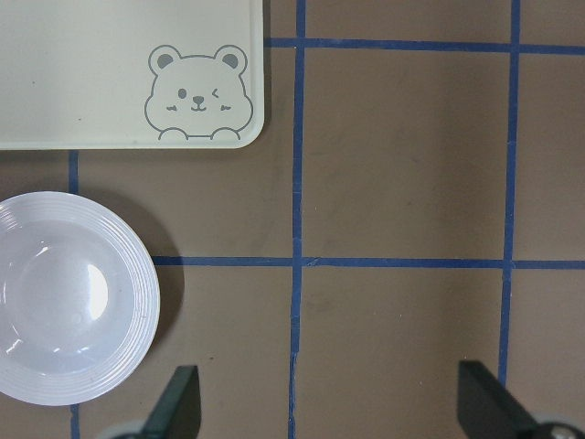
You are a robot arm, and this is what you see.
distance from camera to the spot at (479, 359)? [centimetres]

48.6

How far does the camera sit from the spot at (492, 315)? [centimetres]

48.3

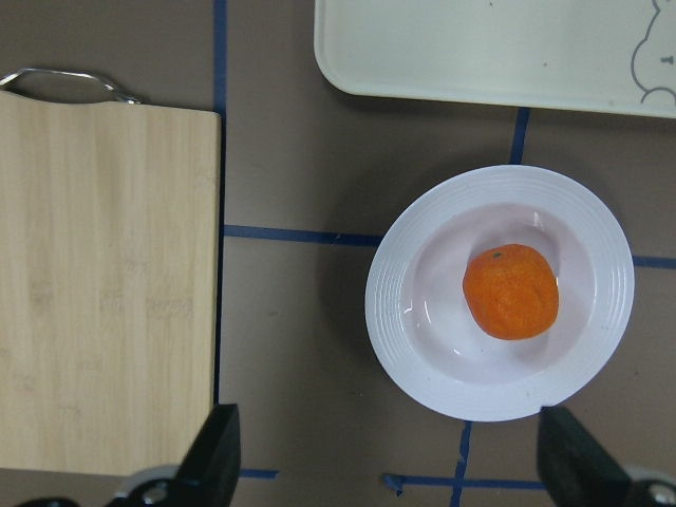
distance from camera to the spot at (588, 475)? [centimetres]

11.6

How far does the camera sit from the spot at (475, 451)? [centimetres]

47.1

